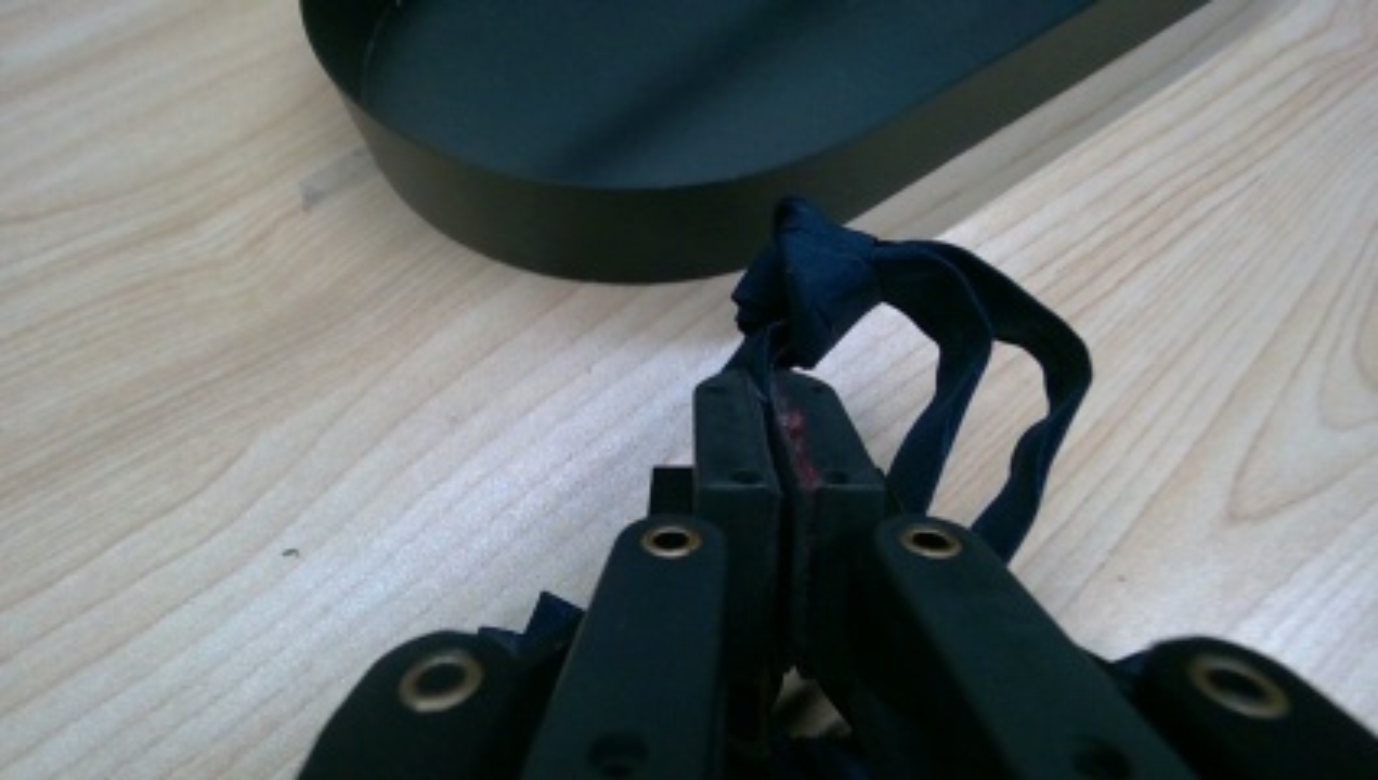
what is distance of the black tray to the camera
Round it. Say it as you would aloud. seven inches
